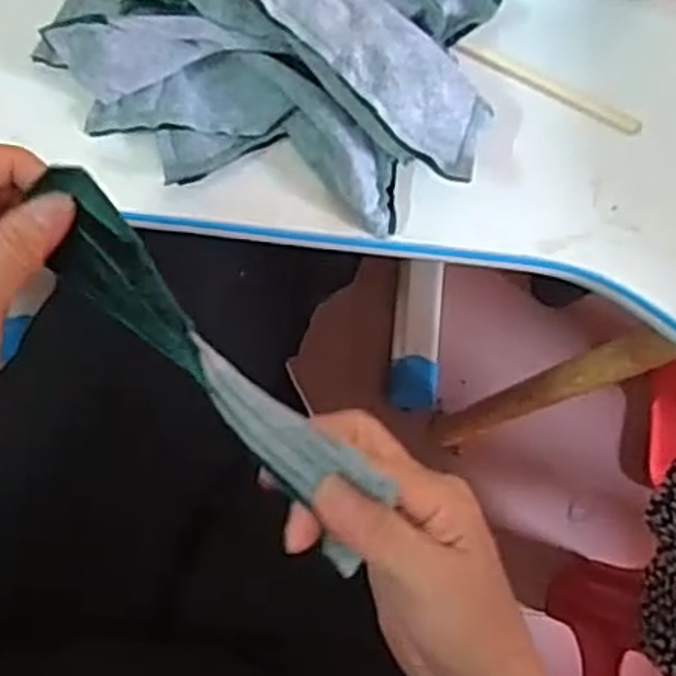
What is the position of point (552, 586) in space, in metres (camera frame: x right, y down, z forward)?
(0.256, 0.307, 1.090)

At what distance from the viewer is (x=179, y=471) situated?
519 millimetres

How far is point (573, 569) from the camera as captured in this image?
110.1 cm

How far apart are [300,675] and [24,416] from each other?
23.0 cm

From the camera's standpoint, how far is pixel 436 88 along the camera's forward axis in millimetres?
434

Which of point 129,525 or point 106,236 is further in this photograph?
point 129,525

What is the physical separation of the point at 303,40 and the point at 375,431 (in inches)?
7.57

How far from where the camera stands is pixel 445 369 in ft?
3.739

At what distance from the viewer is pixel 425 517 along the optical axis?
1.097 feet

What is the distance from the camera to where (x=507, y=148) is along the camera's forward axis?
1.585 feet

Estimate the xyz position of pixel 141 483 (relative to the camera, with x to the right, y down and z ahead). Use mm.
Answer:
(-122, 90, 509)

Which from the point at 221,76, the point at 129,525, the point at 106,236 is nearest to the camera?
the point at 106,236

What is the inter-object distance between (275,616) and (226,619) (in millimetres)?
31

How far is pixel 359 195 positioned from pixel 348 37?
7.7cm

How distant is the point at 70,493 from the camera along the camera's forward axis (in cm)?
48.7

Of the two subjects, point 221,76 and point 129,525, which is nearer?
point 221,76

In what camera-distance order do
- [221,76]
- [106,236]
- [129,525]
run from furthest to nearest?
1. [129,525]
2. [221,76]
3. [106,236]

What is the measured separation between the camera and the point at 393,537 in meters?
0.325

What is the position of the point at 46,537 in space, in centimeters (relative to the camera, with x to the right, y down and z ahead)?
(-17.2, 11.8, 47.7)

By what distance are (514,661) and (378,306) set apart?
758mm

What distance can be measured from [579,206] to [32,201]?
0.298 meters

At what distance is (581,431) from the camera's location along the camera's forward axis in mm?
1164
